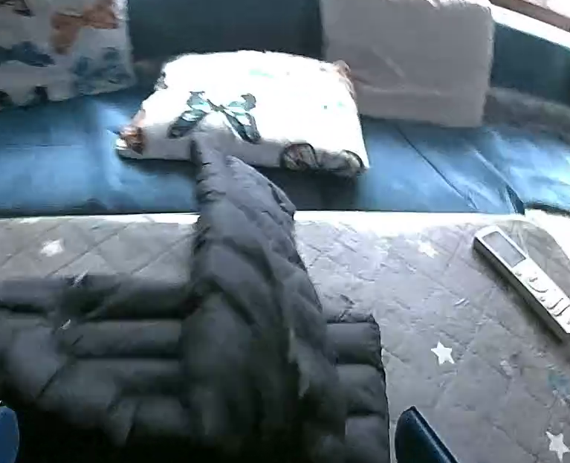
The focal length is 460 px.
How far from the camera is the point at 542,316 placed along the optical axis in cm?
44.8

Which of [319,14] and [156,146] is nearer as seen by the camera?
[156,146]

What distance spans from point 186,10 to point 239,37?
22.0cm

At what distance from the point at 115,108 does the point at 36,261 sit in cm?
114.2

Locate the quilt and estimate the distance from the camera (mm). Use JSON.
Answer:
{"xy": [500, 389], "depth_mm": 376}

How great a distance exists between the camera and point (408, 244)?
19.97 inches

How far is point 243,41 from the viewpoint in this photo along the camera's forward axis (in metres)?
1.593

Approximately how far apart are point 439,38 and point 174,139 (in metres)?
1.067

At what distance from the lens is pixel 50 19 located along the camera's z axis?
138.3 cm

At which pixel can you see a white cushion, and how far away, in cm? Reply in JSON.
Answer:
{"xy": [411, 55], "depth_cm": 156.2}

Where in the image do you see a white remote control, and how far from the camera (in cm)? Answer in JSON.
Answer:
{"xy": [530, 289], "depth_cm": 46.6}

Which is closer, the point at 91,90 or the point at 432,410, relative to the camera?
the point at 432,410

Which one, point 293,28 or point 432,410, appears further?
point 293,28

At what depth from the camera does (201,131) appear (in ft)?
3.723

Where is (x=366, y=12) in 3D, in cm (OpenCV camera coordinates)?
(31.8, -78.3, 150.5)

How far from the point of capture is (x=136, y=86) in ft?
4.998

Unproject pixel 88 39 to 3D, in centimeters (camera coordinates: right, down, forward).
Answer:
(-67.4, -71.2, 144.4)

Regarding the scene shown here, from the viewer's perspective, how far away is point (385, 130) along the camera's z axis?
1389 millimetres

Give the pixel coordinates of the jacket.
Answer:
(203, 374)

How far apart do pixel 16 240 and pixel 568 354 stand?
0.580 m

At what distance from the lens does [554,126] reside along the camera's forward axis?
172.7 cm
